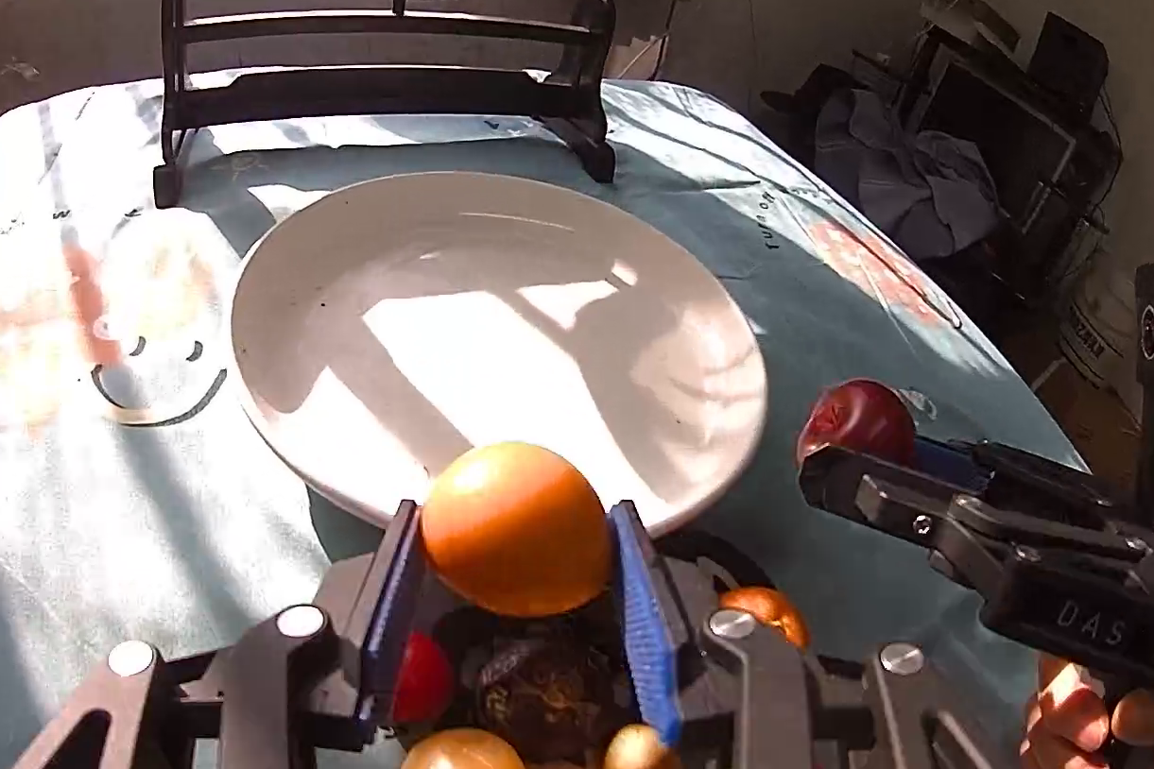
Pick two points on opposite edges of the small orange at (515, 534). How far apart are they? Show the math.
Physical span ≈ 3.6 cm
Opposite edges: (501, 444), (528, 617)
Span in the image = sqrt((528 - 501)^2 + (617 - 444)^2) = 175 px
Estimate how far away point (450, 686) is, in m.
0.158
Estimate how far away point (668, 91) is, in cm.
65.9
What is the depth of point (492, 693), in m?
0.155
